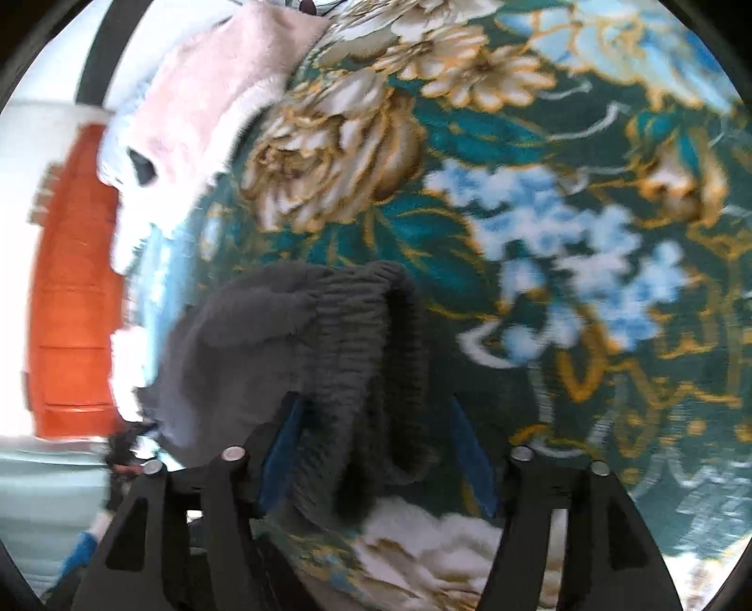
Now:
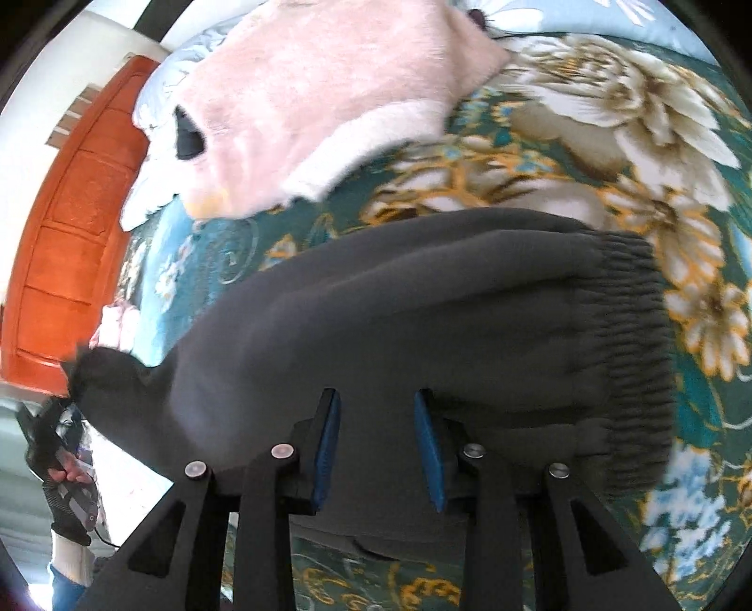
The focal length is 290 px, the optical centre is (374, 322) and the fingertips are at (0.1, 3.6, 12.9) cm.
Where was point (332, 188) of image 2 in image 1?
[231, 159]
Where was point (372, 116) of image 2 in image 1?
[237, 103]
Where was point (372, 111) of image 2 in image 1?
[235, 101]
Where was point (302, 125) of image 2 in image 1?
[206, 128]
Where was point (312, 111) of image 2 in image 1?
[208, 116]
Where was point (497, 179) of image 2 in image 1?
[309, 101]
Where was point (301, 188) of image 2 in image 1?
[215, 167]
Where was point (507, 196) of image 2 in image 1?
[314, 105]
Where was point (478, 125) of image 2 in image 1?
[303, 76]
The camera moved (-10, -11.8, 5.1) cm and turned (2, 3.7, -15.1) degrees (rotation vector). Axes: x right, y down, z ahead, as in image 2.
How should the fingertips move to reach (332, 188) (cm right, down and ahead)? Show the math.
Same point in image 1: (231, 159)
Lens distortion: too large to triangulate
Depth ≈ 22.9 cm
Right of the camera ≈ -3.6 cm
Down from the camera ≈ -11.6 cm
From the fingertips = (right, down, depth) − fingertips = (-3.6, -11.6, 22.9) − (0.1, 3.6, 12.9) = (-3.7, -15.2, 10.0) cm
Between the fingers? no
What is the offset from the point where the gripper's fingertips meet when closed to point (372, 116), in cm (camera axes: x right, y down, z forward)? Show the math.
Same point in image 1: (237, 103)
Lens distortion: too large to triangulate
Depth ≈ 17.8 cm
Right of the camera ≈ -0.1 cm
Down from the camera ≈ -15.5 cm
From the fingertips = (right, down, depth) − fingertips = (-0.1, -15.5, 17.8) − (0.1, 3.6, 12.9) = (-0.2, -19.1, 4.9) cm
Between the fingers? no
